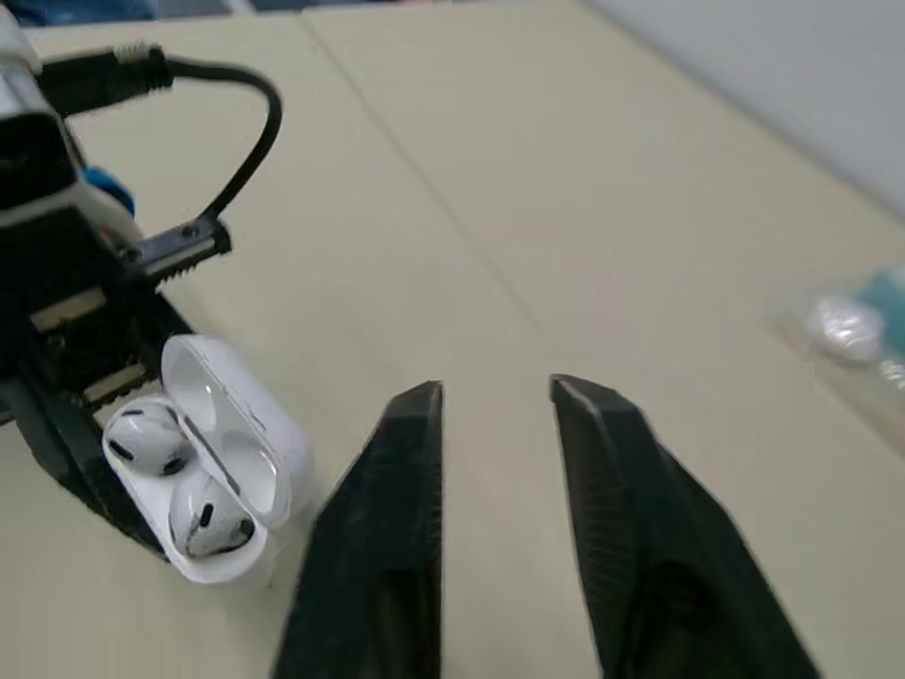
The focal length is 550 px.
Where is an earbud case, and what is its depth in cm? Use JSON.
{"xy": [249, 444], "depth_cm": 12.0}
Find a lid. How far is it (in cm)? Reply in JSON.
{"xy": [205, 378], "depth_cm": 12.9}
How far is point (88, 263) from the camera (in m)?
0.16
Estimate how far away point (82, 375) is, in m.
0.17
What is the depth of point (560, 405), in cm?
9.4
